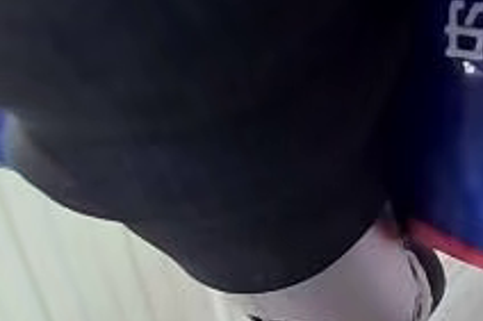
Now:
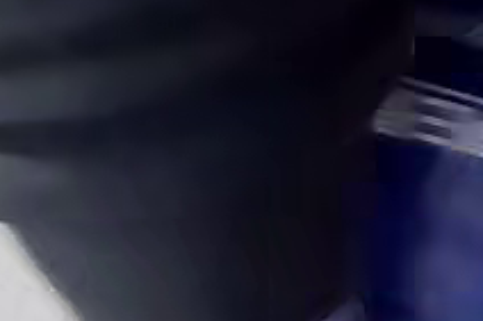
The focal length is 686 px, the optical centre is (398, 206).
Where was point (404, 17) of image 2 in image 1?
on the gripper
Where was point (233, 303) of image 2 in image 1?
on the gripper
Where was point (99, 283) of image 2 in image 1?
on the gripper
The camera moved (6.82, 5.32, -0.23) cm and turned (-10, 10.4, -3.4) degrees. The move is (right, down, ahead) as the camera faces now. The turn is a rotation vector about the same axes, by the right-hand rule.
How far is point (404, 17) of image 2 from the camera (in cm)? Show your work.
Match in image 1: it moves with the camera, so can't triangulate
Depth ≈ 6.8 cm
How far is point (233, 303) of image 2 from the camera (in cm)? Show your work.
Match in image 1: it moves with the camera, so can't triangulate
Depth ≈ 6.9 cm
